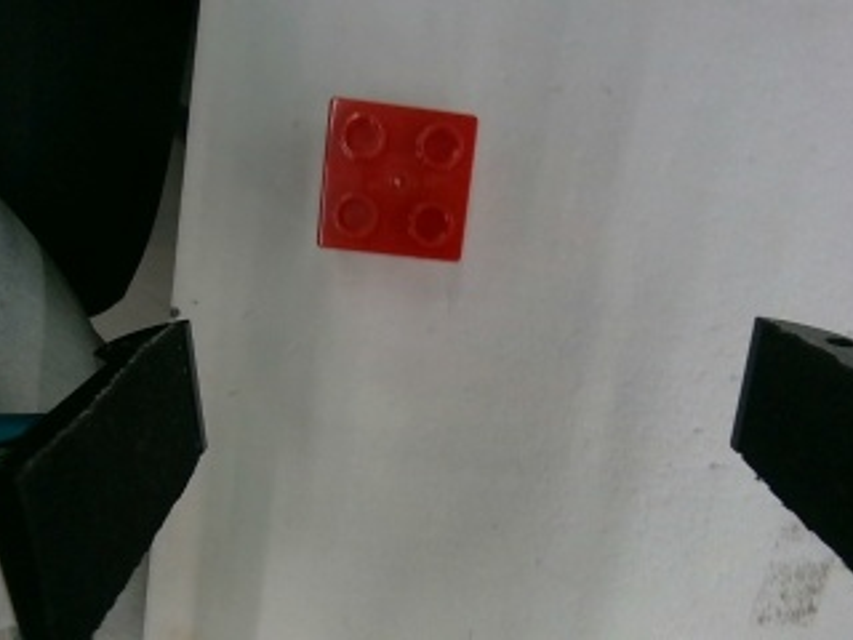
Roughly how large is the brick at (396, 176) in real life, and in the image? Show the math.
Actual size ~ 2.9 cm
Opposite edges: (387, 254), (404, 109)
Apparent size = sqrt((404 - 387)**2 + (254 - 109)**2) = 146 px
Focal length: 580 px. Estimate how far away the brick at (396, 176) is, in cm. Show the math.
Distance from the camera = focal length * actual size / apparent size = 580 * 2.9 / 146 = 11.5 cm
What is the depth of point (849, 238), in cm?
18.1
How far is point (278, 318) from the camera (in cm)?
16.7
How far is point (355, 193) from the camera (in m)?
0.117
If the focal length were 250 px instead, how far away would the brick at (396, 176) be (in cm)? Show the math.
Distance from the camera = focal length * actual size / apparent size = 250 * 2.9 / 146 = 5.0 cm
